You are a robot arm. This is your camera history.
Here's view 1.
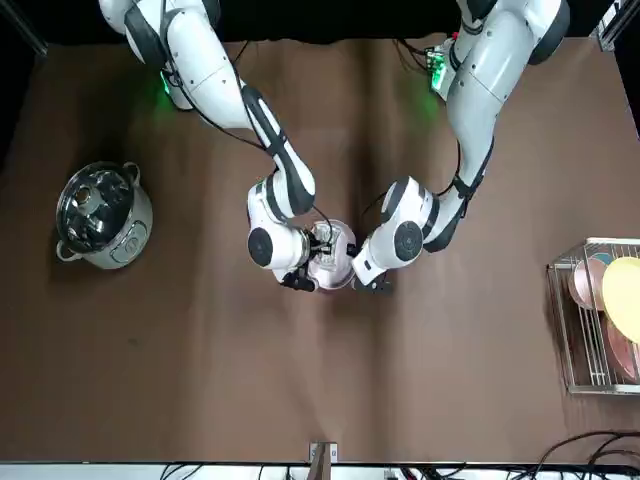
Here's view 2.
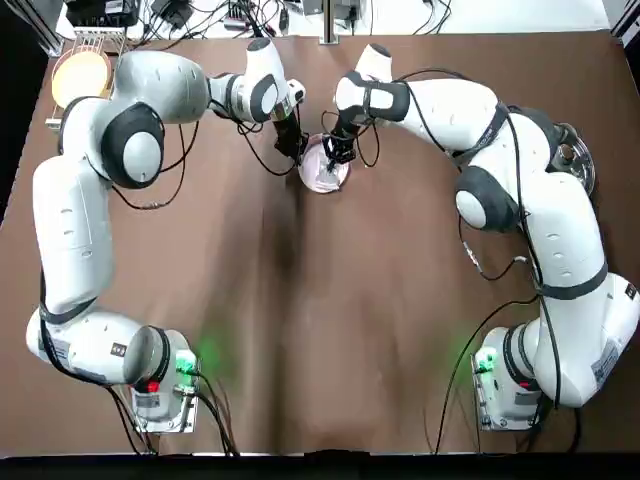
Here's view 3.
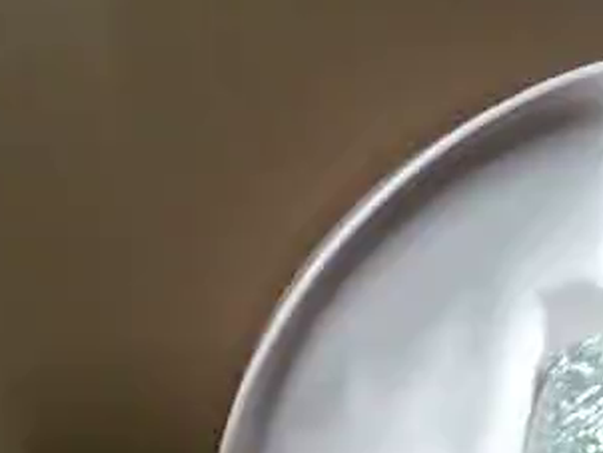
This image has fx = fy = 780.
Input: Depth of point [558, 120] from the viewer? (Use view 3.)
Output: Approximately 6.2in.
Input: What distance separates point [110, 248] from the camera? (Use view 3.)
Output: Approximately 5.6in.
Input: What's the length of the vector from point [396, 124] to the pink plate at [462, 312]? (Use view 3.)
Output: Approximately 1.6in.
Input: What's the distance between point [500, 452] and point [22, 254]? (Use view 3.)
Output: Approximately 4.4in.
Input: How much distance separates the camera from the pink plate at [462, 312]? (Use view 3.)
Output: Approximately 6.4in.
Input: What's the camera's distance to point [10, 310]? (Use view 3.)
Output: Approximately 5.5in.
